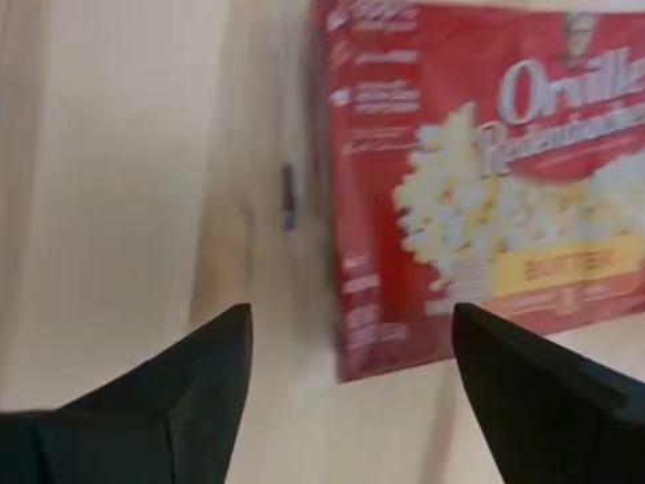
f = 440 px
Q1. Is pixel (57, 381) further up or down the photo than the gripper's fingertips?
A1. Pixel (57, 381) is further down in the photo.

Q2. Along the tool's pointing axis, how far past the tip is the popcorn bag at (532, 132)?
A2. 3.8 centimetres from the fingertips.

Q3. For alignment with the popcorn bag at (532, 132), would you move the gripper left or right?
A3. I'm going with right.

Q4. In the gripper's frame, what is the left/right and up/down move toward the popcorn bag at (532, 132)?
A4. It's 5.4 centimetres right and 4.1 centimetres up in the gripper's frame.

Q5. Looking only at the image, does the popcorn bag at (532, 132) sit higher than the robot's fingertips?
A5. Yes.

